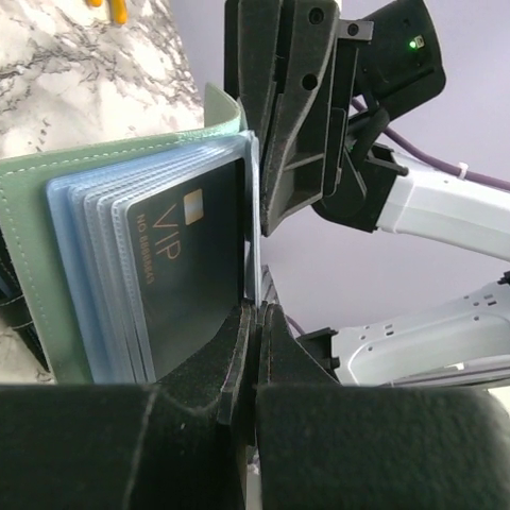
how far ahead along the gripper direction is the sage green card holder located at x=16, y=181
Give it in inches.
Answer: Something like 0.2in.
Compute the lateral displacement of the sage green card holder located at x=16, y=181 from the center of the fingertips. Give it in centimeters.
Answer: Roughly 6.3cm to the left.
